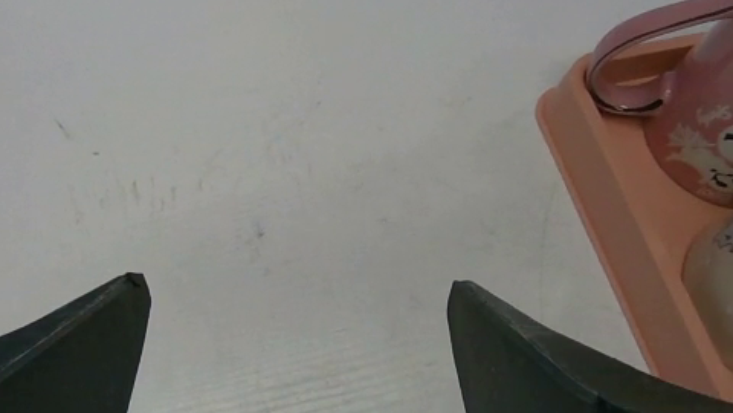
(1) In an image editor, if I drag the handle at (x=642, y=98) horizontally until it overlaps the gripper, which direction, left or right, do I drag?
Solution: left
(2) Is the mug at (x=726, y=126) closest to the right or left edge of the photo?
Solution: right
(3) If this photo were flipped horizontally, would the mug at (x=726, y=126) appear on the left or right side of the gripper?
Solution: left
